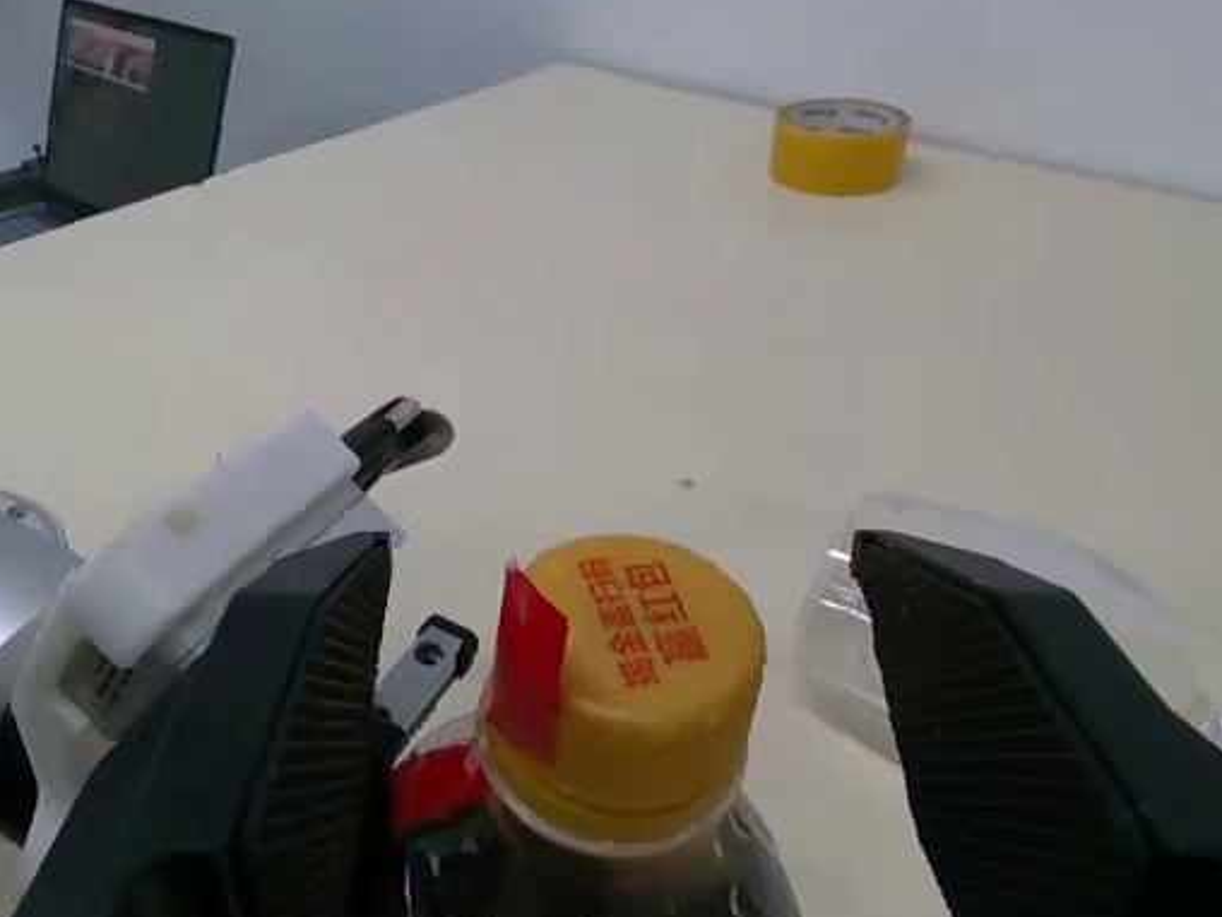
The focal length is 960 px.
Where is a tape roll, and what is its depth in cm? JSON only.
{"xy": [833, 145], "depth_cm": 61.3}
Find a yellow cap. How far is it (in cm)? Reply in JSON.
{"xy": [667, 641], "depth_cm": 8.8}
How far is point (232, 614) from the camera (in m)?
0.078
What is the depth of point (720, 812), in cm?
9.1
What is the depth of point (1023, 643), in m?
0.073
